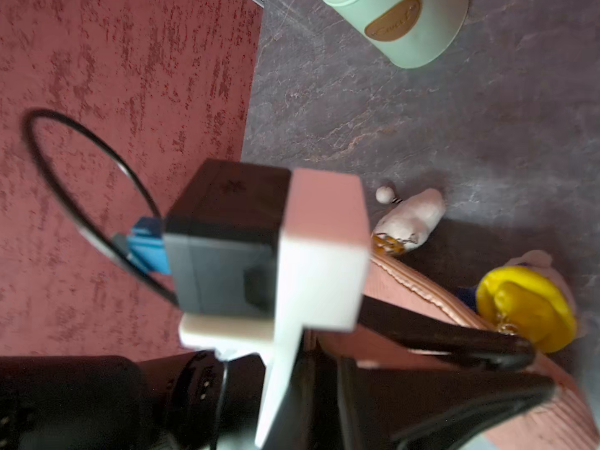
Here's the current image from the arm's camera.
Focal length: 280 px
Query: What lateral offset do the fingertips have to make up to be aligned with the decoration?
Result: right: 10.0 centimetres
